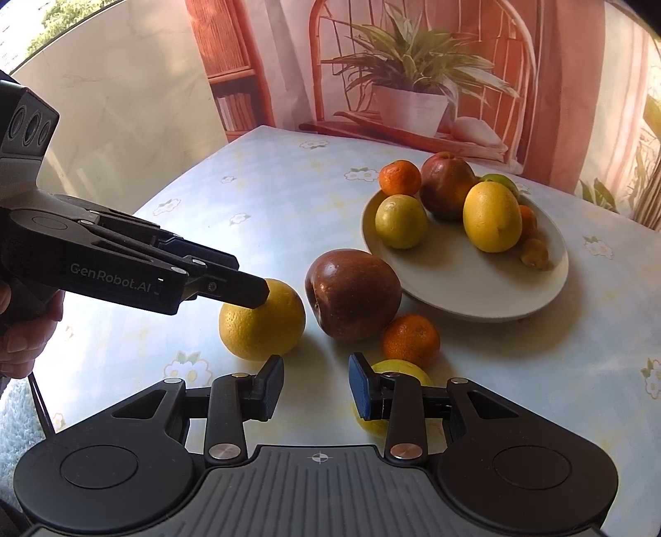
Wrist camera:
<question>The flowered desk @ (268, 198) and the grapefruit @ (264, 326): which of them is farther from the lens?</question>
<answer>The flowered desk is further.</answer>
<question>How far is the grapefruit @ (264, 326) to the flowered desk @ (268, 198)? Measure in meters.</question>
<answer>Around 0.238 m, point to point.</answer>
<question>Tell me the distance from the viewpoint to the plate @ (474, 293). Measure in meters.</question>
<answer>Its depth is about 0.228 m.</answer>
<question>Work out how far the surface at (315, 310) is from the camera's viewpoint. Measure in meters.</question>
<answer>About 0.206 m from the camera.</answer>
